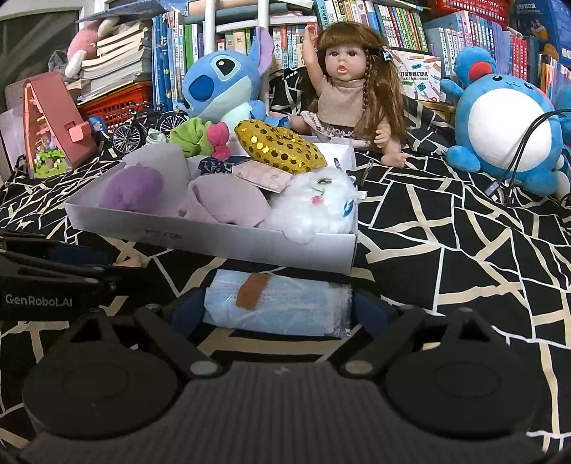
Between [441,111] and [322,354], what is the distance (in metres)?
0.51

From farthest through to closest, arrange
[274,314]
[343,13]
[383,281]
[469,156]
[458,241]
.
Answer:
[343,13]
[469,156]
[458,241]
[383,281]
[274,314]

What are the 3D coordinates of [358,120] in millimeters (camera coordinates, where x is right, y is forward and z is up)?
(121, 387, 171)

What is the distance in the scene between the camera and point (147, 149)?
0.909ft

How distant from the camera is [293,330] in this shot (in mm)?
142

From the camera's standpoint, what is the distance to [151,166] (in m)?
0.25

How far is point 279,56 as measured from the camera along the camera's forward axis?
45.8 centimetres

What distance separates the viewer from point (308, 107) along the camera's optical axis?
45.5 centimetres

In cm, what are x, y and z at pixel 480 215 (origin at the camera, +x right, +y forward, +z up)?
(22.3, 24.0, 1.5)

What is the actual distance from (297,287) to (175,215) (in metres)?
0.15

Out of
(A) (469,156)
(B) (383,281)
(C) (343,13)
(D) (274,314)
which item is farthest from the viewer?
(C) (343,13)

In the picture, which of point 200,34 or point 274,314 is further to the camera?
point 200,34

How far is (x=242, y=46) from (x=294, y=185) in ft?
1.40

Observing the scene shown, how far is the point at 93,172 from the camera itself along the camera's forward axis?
15.56 inches

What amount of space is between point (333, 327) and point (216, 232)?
0.342 ft

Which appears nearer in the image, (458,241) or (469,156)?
(458,241)

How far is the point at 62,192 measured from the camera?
33.3 cm

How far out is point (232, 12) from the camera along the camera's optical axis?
39.7cm

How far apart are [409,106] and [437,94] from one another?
81mm

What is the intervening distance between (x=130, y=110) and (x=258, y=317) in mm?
561

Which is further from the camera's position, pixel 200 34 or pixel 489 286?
pixel 200 34

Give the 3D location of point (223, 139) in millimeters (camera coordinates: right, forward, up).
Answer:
(-74, 318, 113)

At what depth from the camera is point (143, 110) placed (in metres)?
0.48
